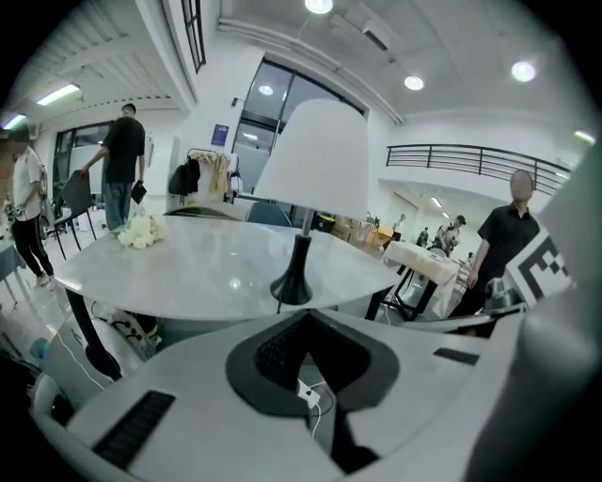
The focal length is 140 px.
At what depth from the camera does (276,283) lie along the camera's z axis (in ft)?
1.01

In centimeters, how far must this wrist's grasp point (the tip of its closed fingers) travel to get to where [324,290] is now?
26.2

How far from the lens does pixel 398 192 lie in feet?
15.57

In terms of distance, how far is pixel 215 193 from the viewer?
8.703 feet

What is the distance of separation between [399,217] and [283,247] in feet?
18.98

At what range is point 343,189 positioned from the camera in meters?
0.18

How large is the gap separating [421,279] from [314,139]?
3.65 meters

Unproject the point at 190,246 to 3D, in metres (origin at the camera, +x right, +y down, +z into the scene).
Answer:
(-0.366, 0.022, 0.393)

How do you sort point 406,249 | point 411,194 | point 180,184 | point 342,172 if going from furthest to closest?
point 411,194 > point 180,184 > point 406,249 > point 342,172

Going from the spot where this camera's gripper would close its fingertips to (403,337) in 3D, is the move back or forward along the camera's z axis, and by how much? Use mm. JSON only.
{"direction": "back", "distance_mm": 57}

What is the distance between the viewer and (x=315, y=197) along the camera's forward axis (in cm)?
17.5

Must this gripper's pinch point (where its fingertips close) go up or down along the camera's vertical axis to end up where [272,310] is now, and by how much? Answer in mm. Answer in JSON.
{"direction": "down", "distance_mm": 84}

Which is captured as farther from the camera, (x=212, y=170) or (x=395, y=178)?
(x=395, y=178)

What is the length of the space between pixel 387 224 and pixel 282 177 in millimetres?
5803

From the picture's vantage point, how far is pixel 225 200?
2.80 m

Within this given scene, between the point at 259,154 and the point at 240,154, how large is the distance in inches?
18.06

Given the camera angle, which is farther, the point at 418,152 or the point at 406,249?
the point at 418,152

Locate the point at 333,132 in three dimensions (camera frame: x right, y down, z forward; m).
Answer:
(0.042, -0.149, 0.168)

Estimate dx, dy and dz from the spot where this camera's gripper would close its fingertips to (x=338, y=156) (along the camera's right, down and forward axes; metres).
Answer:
(0.040, -0.166, 0.065)

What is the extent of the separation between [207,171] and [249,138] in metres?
1.32

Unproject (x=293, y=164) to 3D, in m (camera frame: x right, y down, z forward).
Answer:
(-0.012, -0.101, 0.178)

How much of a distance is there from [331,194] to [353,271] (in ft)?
1.31

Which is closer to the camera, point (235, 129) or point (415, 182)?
point (235, 129)

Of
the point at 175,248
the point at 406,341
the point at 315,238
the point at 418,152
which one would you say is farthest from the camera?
the point at 418,152

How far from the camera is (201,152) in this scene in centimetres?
221.4

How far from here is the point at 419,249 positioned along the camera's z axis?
1350 mm

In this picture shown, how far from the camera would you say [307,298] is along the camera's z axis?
30.2 centimetres
